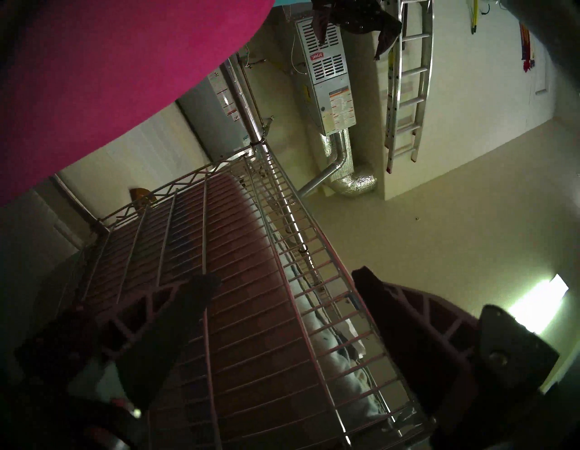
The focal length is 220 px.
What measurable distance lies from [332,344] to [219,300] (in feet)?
0.429

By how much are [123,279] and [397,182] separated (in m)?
2.981

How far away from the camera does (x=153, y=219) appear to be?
43.4 centimetres

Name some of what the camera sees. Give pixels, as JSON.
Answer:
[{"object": "cushion", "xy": [93, 78]}]

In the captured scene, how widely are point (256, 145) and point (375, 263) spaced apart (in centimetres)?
219.5

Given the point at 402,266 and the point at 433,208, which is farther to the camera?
the point at 433,208

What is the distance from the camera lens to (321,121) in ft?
6.716

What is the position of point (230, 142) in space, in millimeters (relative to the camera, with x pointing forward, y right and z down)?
(2110, -540, -755)

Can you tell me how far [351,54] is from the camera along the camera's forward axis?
6.667 feet

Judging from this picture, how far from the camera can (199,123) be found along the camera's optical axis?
1.998 m

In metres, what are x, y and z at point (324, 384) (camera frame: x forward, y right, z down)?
(0.152, 0.029, 0.125)

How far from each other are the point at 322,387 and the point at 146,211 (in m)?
0.486

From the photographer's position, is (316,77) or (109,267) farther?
(316,77)

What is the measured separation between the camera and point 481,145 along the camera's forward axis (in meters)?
2.663

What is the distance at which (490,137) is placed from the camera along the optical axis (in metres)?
2.622

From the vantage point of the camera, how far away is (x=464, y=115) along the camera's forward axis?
2278 millimetres

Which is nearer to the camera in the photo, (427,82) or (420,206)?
(427,82)

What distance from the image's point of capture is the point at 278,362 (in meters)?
0.177
